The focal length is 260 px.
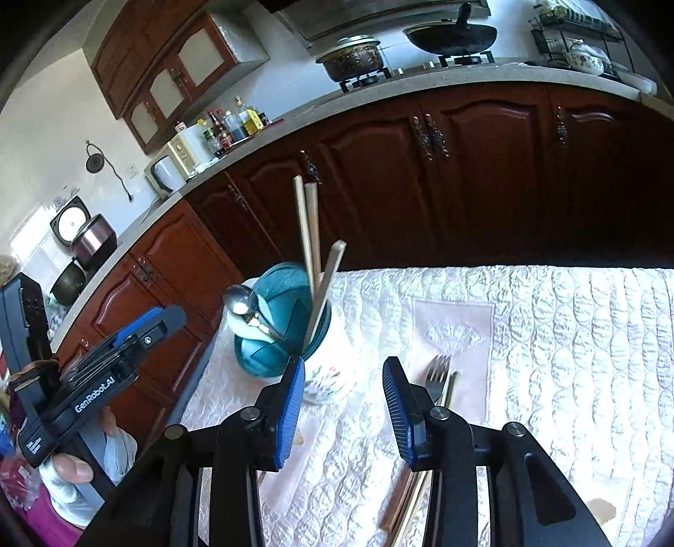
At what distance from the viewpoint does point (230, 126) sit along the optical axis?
1.049 m

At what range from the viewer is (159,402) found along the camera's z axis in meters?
0.995

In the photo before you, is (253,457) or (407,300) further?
(407,300)

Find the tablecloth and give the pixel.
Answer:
[569, 362]

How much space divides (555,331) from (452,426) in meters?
0.248

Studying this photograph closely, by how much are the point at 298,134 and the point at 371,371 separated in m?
0.785

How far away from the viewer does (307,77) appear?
37.93 inches

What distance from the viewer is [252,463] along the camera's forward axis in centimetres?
6.0

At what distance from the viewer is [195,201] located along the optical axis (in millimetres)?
1114

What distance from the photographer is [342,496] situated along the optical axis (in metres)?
0.217

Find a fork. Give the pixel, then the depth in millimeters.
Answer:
(436, 375), 268 millimeters

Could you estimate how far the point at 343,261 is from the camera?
1145 mm

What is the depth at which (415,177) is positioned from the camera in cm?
73.9

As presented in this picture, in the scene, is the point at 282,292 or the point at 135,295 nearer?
the point at 282,292

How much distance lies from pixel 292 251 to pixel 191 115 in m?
1.185

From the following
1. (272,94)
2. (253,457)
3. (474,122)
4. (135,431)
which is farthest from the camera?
(272,94)

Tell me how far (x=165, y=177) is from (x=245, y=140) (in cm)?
50.9

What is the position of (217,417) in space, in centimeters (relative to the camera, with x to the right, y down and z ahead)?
(-19.4, 19.0, 35.0)

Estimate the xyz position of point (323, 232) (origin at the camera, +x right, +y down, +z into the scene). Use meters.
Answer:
(-0.067, -0.276, 1.049)
